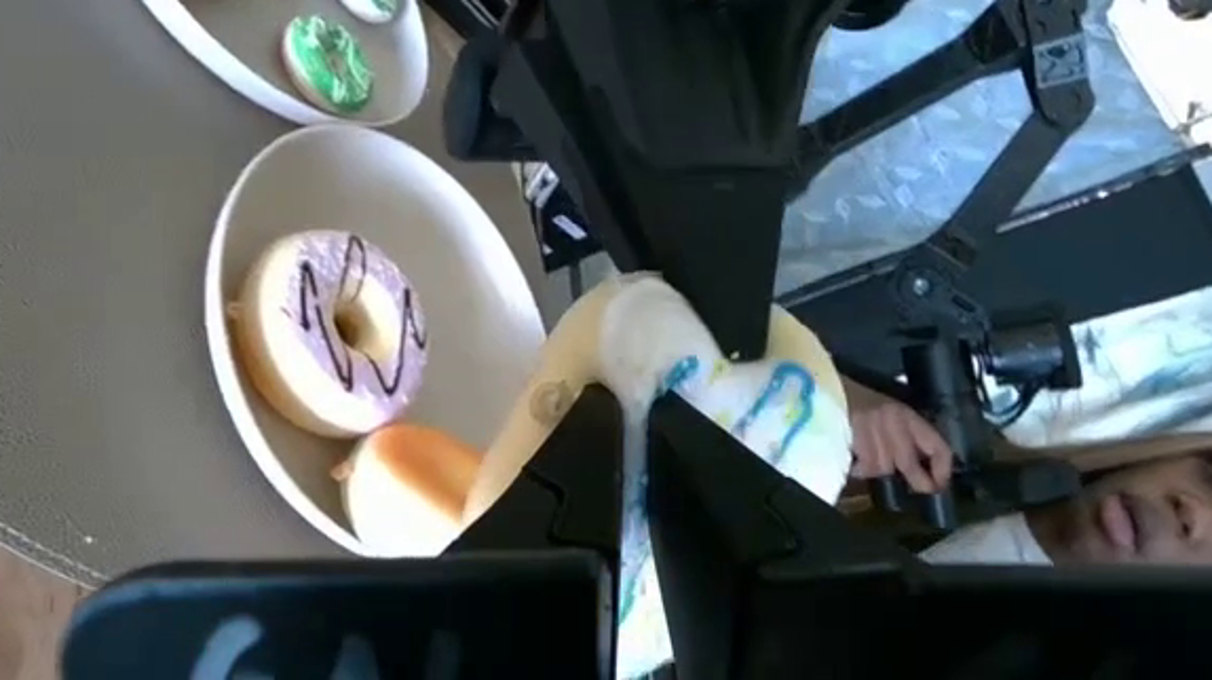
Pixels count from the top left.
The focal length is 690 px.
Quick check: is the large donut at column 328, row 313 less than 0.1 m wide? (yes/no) yes
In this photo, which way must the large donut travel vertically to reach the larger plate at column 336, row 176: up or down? up
